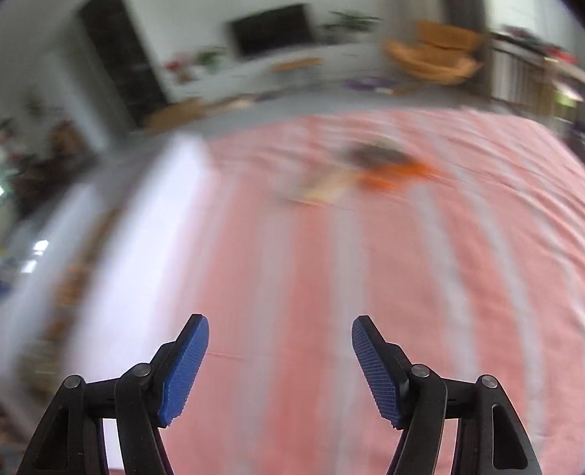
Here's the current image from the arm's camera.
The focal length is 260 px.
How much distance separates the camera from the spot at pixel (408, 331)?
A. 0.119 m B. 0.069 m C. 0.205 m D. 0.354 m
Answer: C
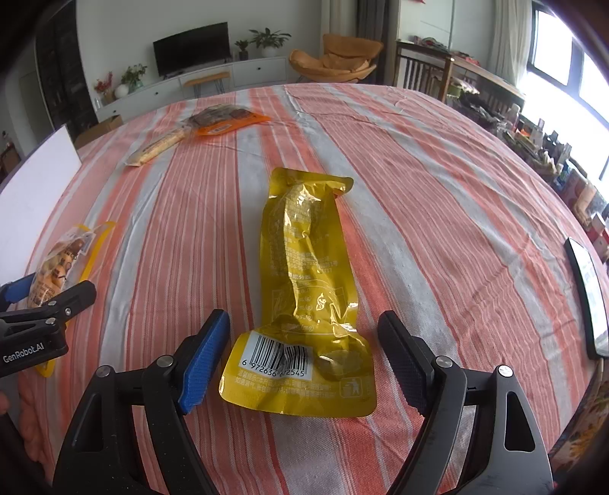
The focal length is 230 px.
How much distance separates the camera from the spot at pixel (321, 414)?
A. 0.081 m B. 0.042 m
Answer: A
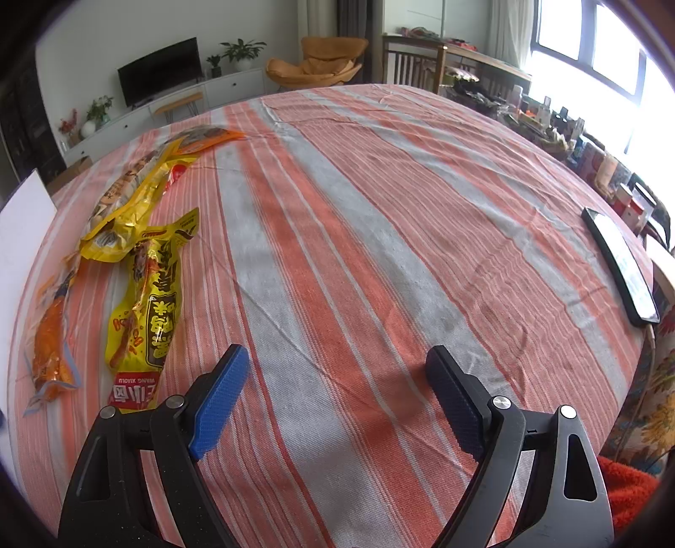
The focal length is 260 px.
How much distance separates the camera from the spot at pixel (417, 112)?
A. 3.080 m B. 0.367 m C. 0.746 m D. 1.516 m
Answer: B
